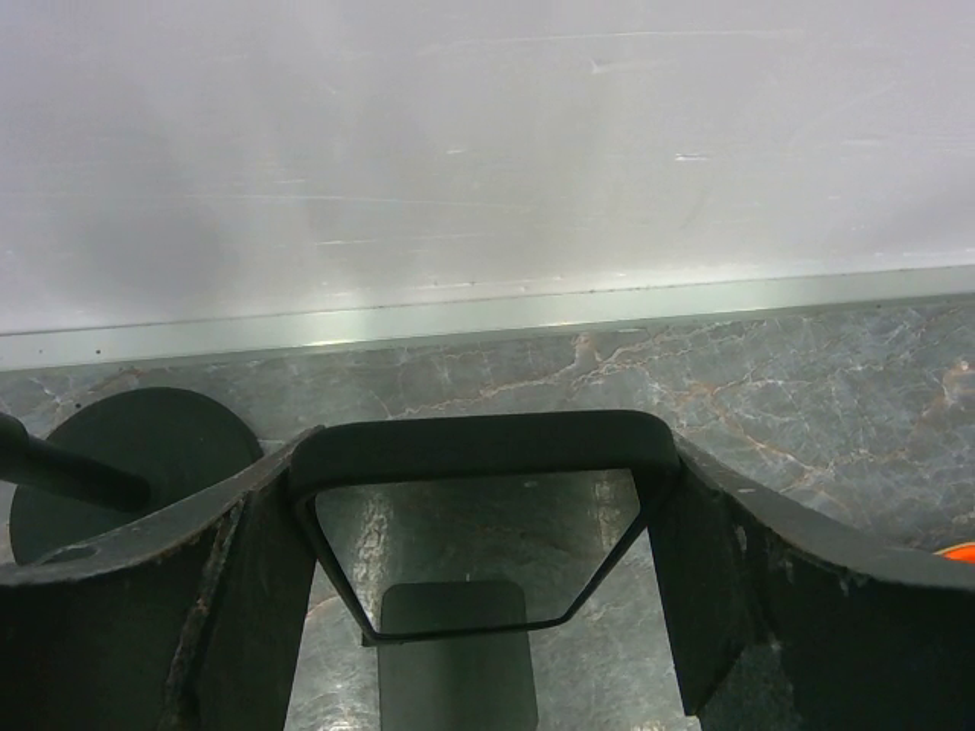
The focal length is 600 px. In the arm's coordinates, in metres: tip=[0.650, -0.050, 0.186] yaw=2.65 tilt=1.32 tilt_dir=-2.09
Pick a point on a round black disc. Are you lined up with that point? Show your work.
Round black disc: pixel (174, 437)
Spot straight below the gripper: (466, 546)
Error right in the picture ≈ -0.144 m
Error up in the picture ≈ 0.047 m
Picture right, in the arm's axes = (cos(yaw), sin(yaw)) = (cos(2.65), sin(2.65)) = (-0.882, 0.472)
Picture up, in the arm's axes = (-sin(yaw), cos(yaw)) = (-0.472, -0.882)
Move = error right × picture right + error up × picture up = -0.144 × (-0.882, 0.472) + 0.047 × (-0.472, -0.882) = (0.105, -0.109) m
Target = tip + move = (0.650, -0.050) + (0.105, -0.109) = (0.755, -0.159) m
Distance to move = √(0.105² + (-0.109)²) = 0.151 m
Lined up (within 0.02 m)? 0.151 ≥ 0.02, so no
